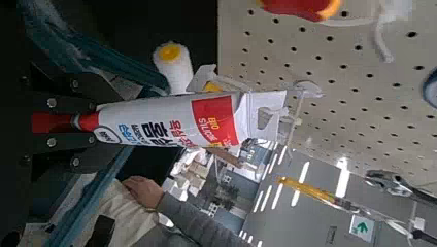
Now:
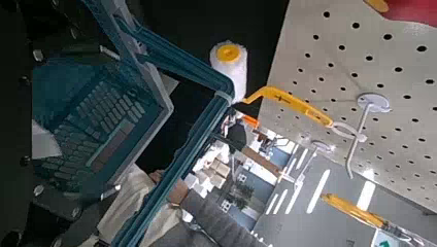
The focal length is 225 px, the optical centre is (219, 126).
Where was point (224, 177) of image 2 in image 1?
[204, 178]
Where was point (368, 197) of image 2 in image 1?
[344, 184]
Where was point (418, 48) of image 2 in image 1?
[327, 38]
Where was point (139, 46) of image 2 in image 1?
[79, 51]
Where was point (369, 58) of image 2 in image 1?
[293, 49]
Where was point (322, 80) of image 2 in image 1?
[262, 73]
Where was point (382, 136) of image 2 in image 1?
[323, 119]
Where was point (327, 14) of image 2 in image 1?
[251, 12]
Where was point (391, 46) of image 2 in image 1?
[306, 37]
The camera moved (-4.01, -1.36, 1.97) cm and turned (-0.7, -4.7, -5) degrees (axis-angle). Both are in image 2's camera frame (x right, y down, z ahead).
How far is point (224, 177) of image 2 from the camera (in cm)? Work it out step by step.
In image 1: (204, 178)
Lens distortion: small
With the camera's turn undone = (204, 178) rotated by (0.7, 4.7, 5) degrees = (218, 174)
Parallax in x = 218 − 224 = -6 px, too small to triangulate
Depth by eye ≈ 153.0 cm
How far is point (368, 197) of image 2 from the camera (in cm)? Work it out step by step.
In image 1: (344, 184)
Lens distortion: small
With the camera's turn undone = (344, 184) rotated by (0.7, 4.7, 5) degrees = (363, 196)
Parallax in x = 363 − 368 = -5 px, too small to triangulate
Depth by eye ≈ 323.8 cm
